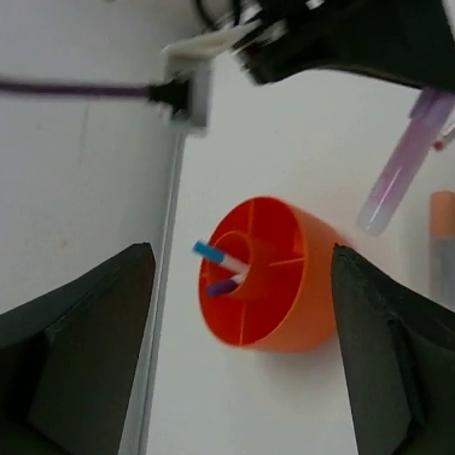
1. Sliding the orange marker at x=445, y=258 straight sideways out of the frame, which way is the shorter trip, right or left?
right
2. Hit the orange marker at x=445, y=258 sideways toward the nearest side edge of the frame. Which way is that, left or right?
right
